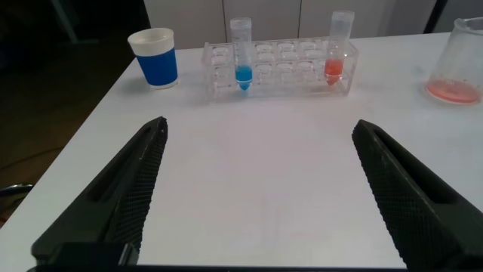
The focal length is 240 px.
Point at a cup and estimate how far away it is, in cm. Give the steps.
Pixel: (160, 60)
Edge pixels: (149, 28), (155, 88)
Size in the image = √((155 − 149)² + (88 − 28)²) = 60 px
Actual size ≈ 10.8 cm
Distance = focal length × actual size / size in the image = 240 × 10.8 / 60 = 43.2 cm
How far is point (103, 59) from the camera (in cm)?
257.4
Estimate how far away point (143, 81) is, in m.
0.490
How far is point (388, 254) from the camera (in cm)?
21.6
